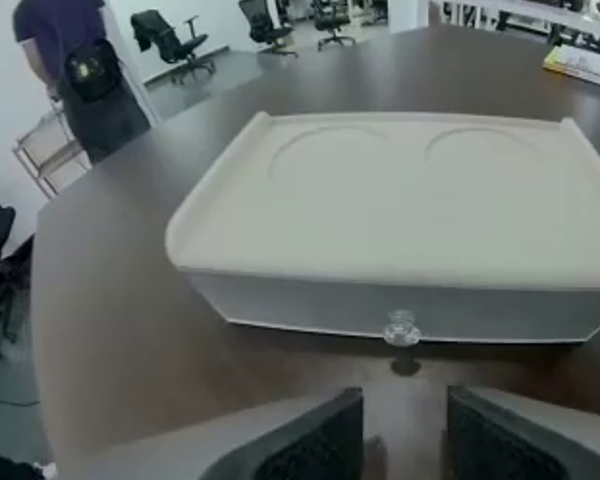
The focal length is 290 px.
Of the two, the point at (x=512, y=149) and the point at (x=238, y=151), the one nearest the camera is the point at (x=512, y=149).
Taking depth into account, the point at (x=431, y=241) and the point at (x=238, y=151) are 147 mm apart.
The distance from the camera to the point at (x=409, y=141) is 174 mm.
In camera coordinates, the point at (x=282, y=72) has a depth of 606 mm.
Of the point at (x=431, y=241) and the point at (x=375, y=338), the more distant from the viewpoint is the point at (x=375, y=338).
